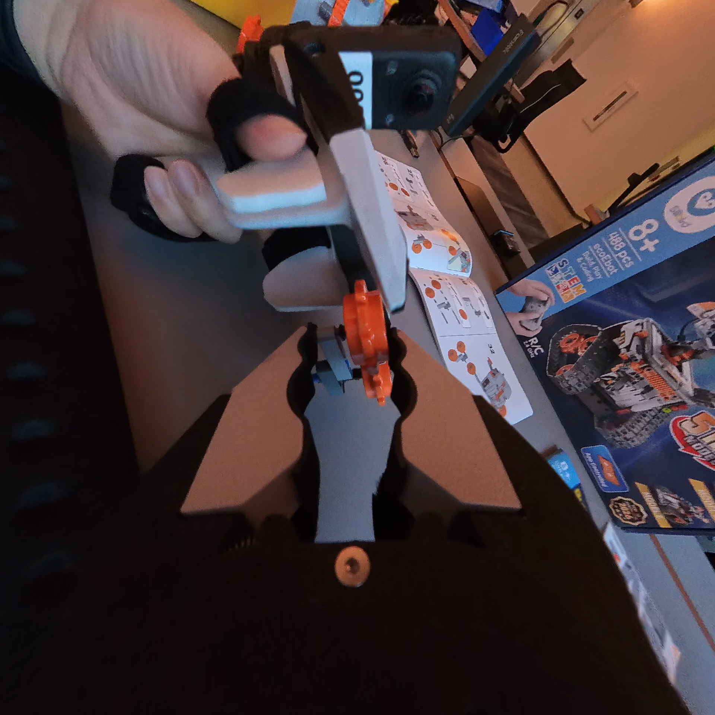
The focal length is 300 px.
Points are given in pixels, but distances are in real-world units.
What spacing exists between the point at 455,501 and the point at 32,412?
0.14 meters

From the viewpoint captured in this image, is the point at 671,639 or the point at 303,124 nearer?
the point at 303,124

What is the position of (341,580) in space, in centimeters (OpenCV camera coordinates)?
(-0.3, 3.7, 5.0)

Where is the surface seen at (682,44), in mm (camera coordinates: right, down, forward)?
(4901, -4715, 4525)

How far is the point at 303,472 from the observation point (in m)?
0.07

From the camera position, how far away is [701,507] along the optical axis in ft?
0.95

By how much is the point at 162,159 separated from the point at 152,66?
0.04m

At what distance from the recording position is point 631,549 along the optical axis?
1.136 ft

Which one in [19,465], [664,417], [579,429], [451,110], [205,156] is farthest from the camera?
[451,110]

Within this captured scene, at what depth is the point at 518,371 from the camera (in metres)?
0.37

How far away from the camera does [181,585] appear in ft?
0.16

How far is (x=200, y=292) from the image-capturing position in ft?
0.57

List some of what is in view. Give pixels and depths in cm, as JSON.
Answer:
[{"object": "instruction booklet", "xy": [464, 309], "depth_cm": 33.6}]

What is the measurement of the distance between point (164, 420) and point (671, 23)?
8332 millimetres

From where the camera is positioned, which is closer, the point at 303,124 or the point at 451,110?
the point at 303,124

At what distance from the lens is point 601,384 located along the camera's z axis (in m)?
0.34

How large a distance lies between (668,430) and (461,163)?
0.55 meters

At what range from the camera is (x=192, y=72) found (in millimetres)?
117
